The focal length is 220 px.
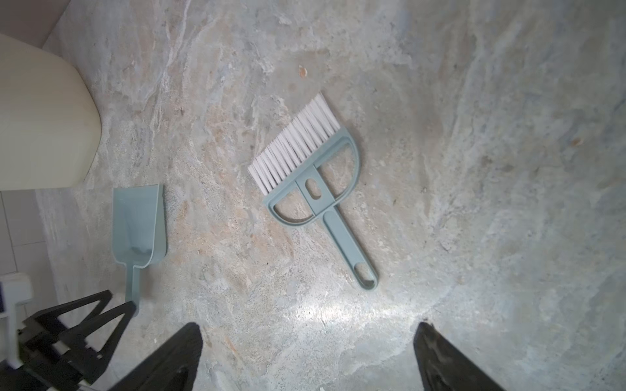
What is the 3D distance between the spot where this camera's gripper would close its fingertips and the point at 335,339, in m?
0.15

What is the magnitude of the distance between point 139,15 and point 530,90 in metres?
0.45

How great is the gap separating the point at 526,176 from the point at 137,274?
498 mm

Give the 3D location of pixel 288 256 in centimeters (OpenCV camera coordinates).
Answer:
(-1.5, 4.5, 23.7)

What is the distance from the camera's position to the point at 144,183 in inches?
13.48

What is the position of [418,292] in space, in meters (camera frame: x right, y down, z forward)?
(0.097, 0.063, 0.182)

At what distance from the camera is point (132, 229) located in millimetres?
369

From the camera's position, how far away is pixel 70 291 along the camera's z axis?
52.6cm

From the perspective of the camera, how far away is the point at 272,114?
229 mm

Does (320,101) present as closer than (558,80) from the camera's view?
No

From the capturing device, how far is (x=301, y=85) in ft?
0.69

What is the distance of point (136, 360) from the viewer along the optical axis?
16.11 inches

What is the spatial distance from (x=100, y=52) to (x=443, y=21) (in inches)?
19.40

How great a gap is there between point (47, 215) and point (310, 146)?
0.72 m

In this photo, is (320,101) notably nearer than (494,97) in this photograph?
No

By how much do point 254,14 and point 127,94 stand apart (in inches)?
9.75

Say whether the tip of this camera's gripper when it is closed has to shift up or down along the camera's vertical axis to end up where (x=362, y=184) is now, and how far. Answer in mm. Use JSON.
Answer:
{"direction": "up", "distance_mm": 72}

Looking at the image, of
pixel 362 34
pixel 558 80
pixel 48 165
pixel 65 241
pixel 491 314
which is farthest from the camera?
pixel 65 241

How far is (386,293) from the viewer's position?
0.637 ft

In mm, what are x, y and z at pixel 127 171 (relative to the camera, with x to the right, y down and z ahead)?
(-286, -63, 361)

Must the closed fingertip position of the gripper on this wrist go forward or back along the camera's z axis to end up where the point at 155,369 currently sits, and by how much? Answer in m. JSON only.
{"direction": "back", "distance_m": 0.026}

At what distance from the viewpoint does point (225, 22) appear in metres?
0.24

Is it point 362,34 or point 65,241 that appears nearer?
point 362,34

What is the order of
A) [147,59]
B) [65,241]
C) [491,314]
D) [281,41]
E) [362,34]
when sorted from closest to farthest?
[491,314]
[362,34]
[281,41]
[147,59]
[65,241]

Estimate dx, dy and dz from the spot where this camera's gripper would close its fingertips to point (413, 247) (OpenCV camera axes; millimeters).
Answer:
(93, -22, 86)

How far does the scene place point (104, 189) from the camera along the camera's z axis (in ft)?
1.32

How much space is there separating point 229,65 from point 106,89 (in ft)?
0.90
